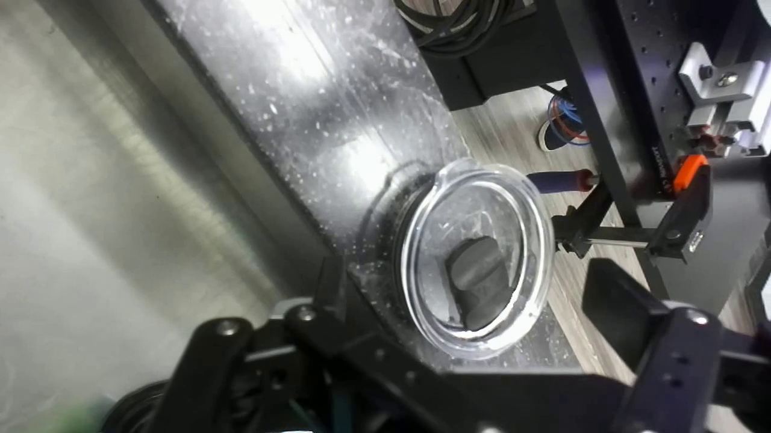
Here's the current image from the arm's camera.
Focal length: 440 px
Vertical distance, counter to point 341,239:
0.0 centimetres
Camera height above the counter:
15.4 centimetres
